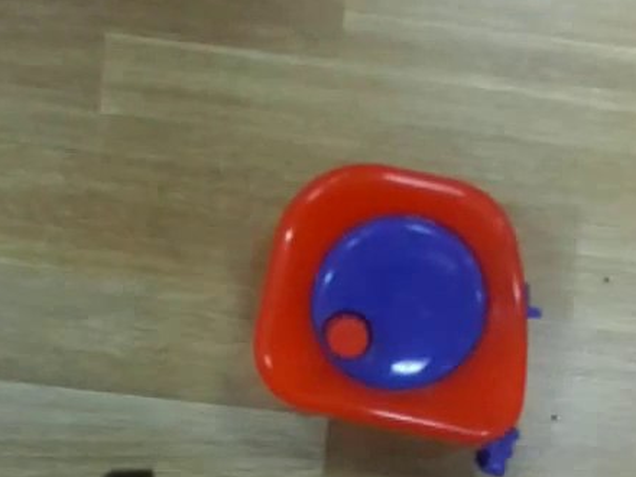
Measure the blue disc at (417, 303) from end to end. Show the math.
Physical span ≈ 3.4 cm
Endpoints: (311, 303), (486, 303)
Span in the image = 486 - 311 = 175 px
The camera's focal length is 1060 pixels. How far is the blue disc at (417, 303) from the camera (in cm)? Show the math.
Depth = focal length · physical span / span in the image = 1060 · 3.4 / 175 = 20.6 cm
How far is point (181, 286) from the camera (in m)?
0.238
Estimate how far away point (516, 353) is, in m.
0.211
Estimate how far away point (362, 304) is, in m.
0.206
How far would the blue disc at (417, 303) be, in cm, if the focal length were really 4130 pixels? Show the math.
Depth = focal length · physical span / span in the image = 4130 · 3.4 / 175 = 80.2 cm
